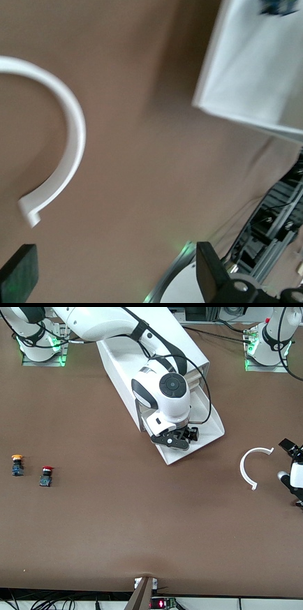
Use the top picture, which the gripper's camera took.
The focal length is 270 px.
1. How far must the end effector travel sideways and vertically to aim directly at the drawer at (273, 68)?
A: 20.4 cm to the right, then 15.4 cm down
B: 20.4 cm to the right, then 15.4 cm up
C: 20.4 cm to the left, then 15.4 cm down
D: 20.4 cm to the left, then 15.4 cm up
B
